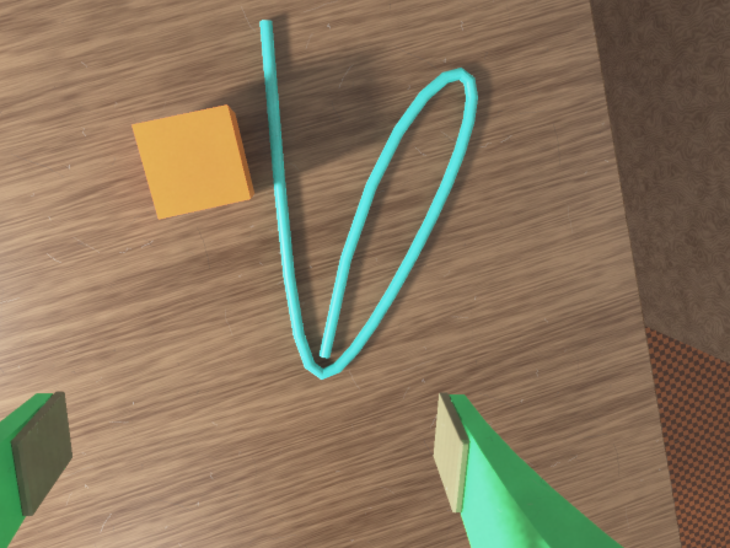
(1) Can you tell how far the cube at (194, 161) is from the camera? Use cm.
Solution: 25.6 centimeters
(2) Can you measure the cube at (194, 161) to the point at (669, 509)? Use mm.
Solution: 394 millimeters
